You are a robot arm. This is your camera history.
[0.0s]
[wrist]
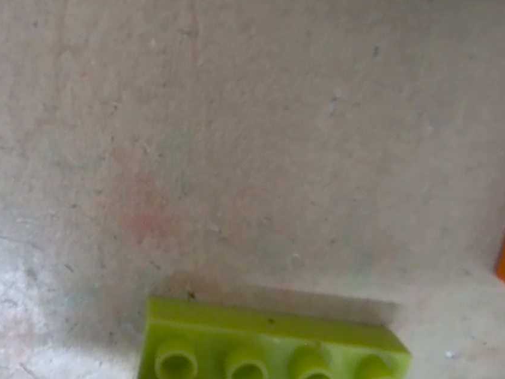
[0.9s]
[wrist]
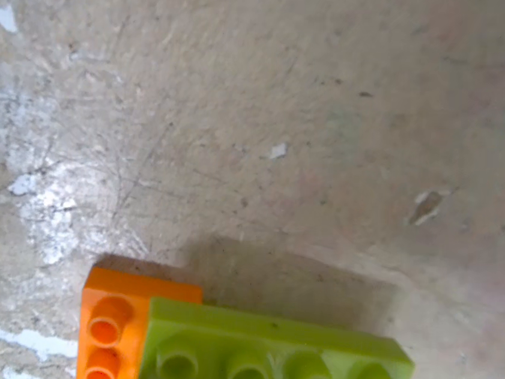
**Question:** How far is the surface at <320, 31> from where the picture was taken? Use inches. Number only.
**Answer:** 3.6

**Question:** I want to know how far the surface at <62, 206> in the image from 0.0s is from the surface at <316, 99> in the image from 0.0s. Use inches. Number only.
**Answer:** 2.4

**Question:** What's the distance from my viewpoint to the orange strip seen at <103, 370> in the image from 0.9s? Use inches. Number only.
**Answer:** 4.0

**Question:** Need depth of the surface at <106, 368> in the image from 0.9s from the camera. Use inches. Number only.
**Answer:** 4.0

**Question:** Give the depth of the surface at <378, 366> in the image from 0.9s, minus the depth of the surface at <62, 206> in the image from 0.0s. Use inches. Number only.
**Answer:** 0.8

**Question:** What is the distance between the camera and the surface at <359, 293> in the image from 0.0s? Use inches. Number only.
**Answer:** 4.4

